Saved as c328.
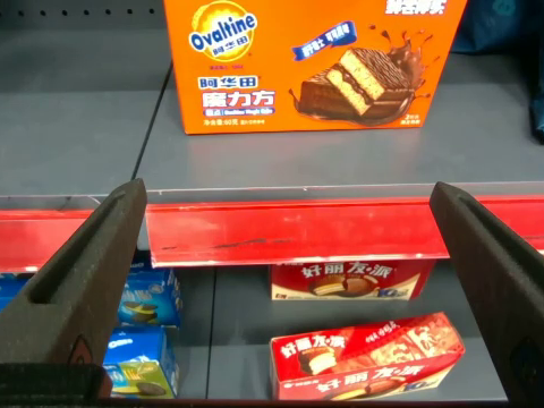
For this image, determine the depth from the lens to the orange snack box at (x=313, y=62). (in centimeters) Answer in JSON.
{"answer_cm": 24}

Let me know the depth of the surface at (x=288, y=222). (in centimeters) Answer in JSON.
{"answer_cm": 24}

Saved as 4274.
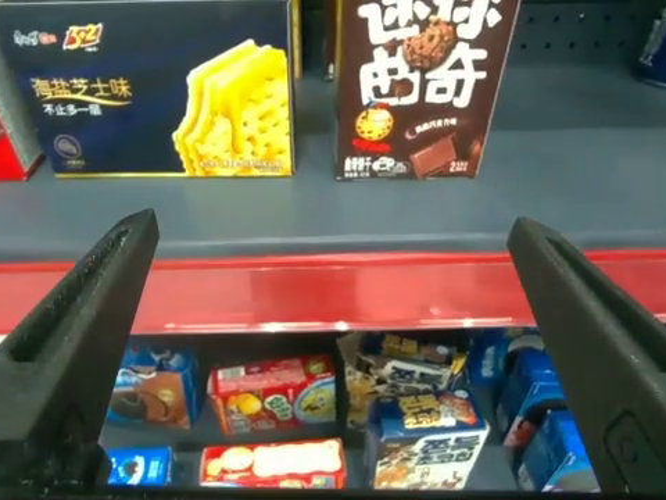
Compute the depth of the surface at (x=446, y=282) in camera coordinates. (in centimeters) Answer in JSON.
{"answer_cm": 24}

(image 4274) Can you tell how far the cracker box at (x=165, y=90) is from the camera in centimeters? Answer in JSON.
{"answer_cm": 25}

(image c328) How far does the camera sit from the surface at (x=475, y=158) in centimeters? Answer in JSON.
{"answer_cm": 26}

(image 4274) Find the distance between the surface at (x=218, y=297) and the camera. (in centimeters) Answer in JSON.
{"answer_cm": 23}

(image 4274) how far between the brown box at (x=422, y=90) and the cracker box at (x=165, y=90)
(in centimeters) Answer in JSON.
{"answer_cm": 14}

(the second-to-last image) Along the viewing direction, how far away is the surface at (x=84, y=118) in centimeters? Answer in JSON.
{"answer_cm": 29}

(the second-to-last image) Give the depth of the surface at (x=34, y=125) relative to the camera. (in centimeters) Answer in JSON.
{"answer_cm": 29}

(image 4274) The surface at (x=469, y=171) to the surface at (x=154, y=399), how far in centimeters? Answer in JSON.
{"answer_cm": 47}

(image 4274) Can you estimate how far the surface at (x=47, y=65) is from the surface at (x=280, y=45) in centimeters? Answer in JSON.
{"answer_cm": 13}

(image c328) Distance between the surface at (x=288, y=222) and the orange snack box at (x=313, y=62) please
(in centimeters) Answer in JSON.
{"answer_cm": 11}

